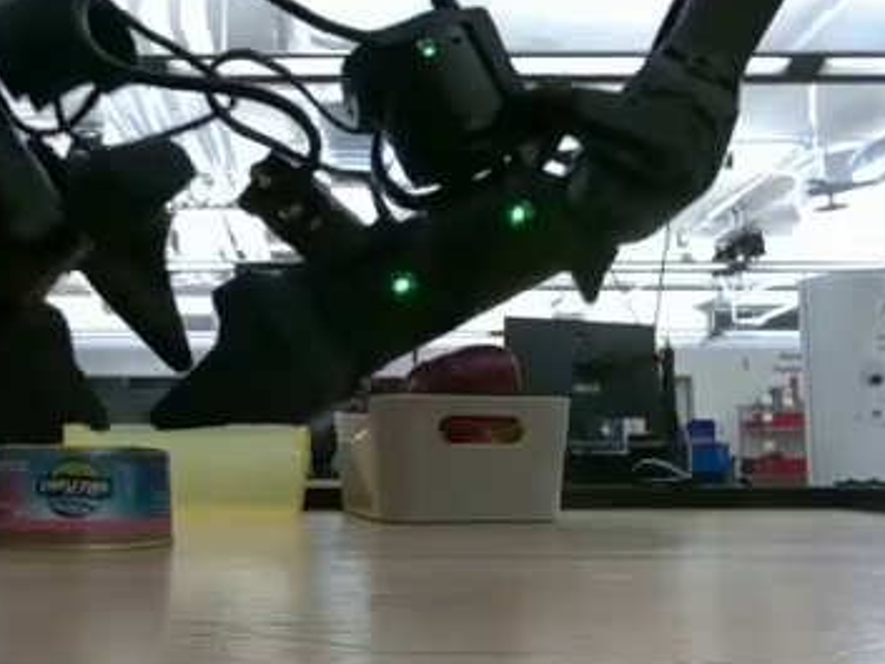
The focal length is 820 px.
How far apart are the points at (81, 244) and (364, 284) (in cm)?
14.4
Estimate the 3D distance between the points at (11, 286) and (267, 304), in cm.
17.5
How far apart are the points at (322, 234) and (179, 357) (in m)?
0.095
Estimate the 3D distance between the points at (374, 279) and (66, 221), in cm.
14.0
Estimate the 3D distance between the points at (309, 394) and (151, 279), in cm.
13.2
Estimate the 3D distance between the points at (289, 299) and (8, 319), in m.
0.204
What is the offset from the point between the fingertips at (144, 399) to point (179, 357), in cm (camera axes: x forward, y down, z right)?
-2.7, -2.2, 2.3
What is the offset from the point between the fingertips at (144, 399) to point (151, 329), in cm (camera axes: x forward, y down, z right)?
-3.9, -3.4, 1.3
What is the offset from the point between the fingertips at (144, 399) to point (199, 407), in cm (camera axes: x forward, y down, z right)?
-5.3, 0.2, 3.7
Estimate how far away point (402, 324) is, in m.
0.370
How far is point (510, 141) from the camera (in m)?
0.362
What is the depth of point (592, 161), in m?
0.358
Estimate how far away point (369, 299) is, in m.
0.367
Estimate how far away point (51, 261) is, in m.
0.419
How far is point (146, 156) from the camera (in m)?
0.370
